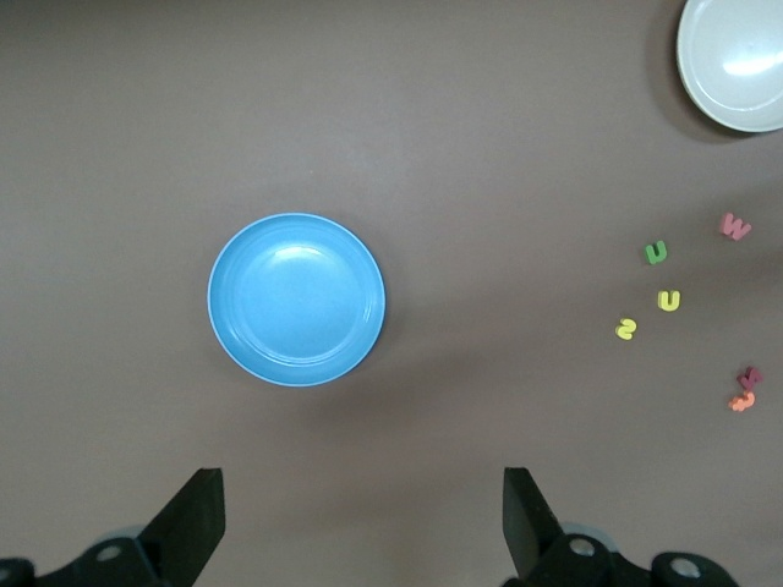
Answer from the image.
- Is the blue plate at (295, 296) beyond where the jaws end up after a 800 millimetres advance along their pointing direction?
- No
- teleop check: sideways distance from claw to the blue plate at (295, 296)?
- Measured sideways from the fingers, the position of the blue plate at (295, 296) is 106 millimetres to the left.
